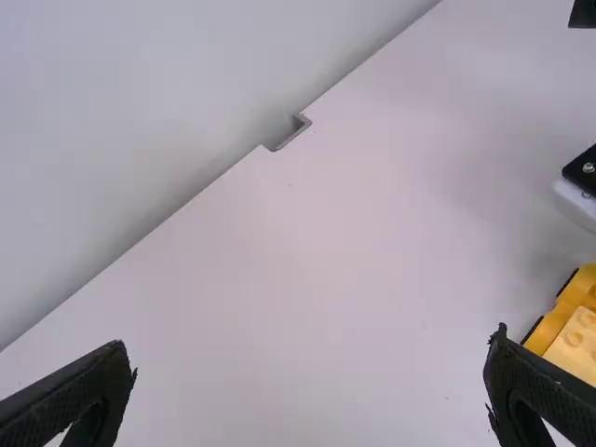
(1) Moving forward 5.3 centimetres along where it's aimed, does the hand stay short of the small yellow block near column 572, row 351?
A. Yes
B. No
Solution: A
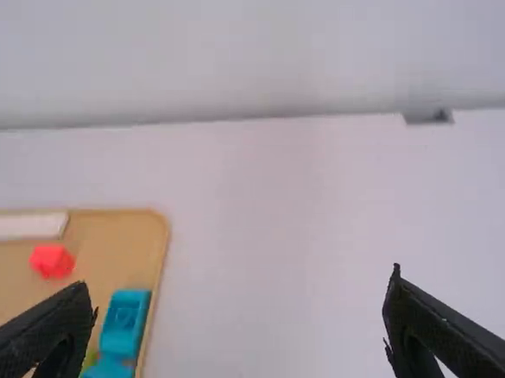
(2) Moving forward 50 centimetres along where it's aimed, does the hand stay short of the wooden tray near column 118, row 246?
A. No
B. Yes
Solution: A
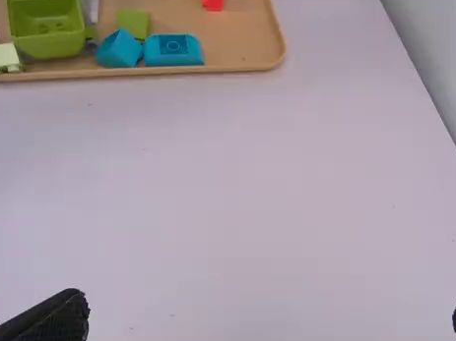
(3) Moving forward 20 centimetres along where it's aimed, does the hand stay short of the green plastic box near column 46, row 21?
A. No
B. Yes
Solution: B
